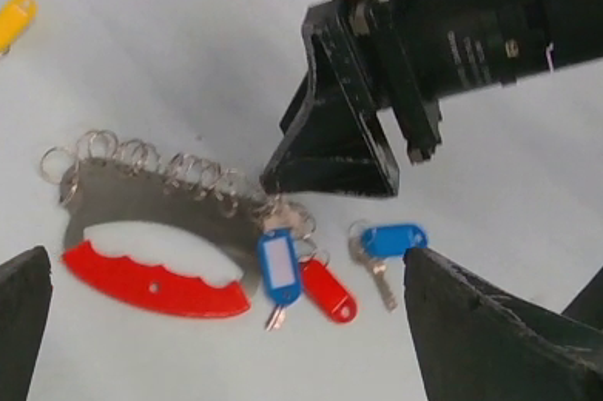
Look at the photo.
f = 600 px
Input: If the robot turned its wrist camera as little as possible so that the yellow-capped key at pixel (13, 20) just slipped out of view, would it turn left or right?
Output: Right.
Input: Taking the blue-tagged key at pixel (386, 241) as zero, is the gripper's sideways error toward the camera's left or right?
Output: Left.
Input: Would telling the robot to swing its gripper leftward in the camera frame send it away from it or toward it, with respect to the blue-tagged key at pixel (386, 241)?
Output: Away from it.
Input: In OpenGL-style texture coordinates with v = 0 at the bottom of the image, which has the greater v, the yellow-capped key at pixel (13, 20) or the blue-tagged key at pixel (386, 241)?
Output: The yellow-capped key.
